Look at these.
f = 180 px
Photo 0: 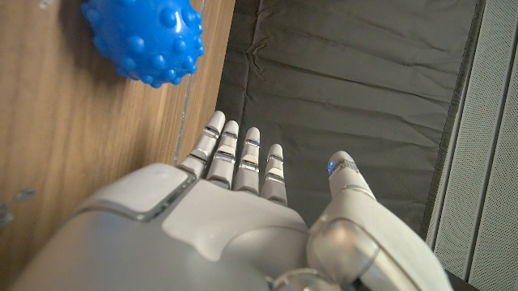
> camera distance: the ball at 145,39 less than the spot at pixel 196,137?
Yes.
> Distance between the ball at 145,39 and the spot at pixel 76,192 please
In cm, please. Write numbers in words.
Ten centimetres.
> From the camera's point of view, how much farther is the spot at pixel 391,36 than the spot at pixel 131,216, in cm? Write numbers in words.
Fifty-seven centimetres.
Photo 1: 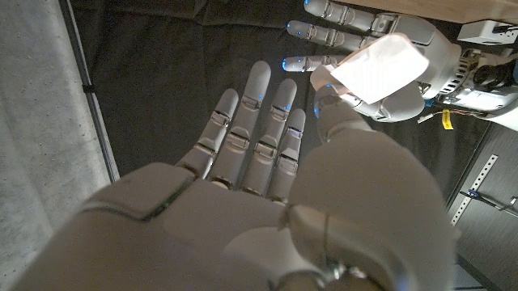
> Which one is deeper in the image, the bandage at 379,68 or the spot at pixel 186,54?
The spot at pixel 186,54.
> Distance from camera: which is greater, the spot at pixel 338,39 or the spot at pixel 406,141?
The spot at pixel 406,141.
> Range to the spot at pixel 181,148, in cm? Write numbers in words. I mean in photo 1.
Seventy-two centimetres.
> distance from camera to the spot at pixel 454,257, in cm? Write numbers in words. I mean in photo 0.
One hundred eight centimetres.
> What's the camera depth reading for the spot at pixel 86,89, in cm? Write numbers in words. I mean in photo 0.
Eleven centimetres.
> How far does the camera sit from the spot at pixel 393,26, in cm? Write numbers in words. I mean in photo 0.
Sixty-two centimetres.
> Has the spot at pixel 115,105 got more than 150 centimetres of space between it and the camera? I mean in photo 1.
No.
